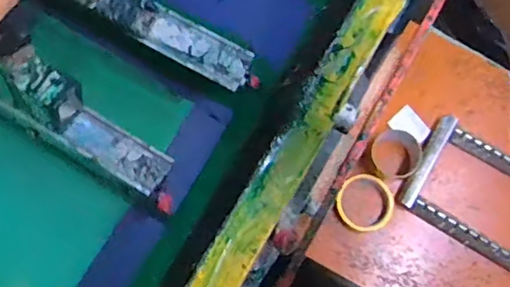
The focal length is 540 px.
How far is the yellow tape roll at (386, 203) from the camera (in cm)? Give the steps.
Edge pixels: (335, 203), (394, 203)
Actual size: about 9.8 cm
Apparent size = 394 - 335 = 59 px
Distance = focal length * actual size / apparent size = 540 * 9.8 / 59 = 89.7 cm
